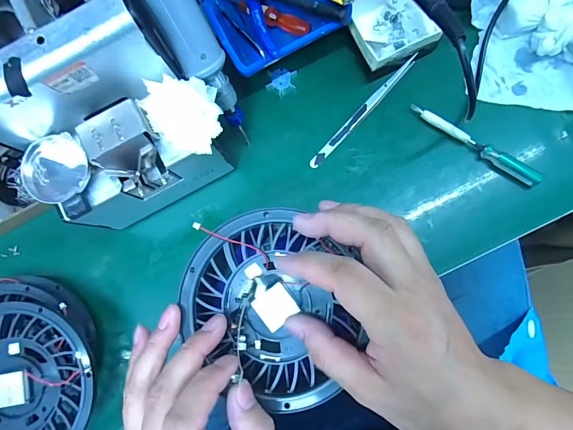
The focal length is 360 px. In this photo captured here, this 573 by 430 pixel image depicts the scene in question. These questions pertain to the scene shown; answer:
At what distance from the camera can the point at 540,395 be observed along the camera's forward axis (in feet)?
0.687

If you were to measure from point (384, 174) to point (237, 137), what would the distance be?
0.142 metres

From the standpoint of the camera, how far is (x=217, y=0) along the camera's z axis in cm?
36.2

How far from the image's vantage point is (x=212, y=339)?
237 millimetres

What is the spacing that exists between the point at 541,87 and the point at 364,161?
0.171 metres

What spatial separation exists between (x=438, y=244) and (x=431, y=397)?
0.513 feet

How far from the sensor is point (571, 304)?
58.1 cm

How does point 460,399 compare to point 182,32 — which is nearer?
point 460,399

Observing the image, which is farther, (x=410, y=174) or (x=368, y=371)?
(x=410, y=174)

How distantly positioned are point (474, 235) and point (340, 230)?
160 millimetres

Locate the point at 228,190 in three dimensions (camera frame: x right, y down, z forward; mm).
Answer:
(-55, -23, 347)

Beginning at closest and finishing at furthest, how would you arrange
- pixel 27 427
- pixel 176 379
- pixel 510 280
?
pixel 176 379 < pixel 27 427 < pixel 510 280

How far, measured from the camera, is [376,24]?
33.5cm

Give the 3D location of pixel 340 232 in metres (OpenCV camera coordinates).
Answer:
(0.034, 0.011, 0.225)

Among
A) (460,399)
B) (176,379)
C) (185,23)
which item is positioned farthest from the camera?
(185,23)

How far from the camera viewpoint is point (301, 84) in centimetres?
35.1

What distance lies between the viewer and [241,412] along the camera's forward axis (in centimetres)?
22.0

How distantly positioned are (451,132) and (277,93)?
0.165 metres

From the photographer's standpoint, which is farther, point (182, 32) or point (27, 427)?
point (27, 427)

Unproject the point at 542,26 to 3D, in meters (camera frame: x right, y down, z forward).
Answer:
(0.224, -0.164, 0.313)

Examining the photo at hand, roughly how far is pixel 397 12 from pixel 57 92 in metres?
0.280

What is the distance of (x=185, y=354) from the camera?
227 mm

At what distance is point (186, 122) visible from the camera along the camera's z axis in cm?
26.2
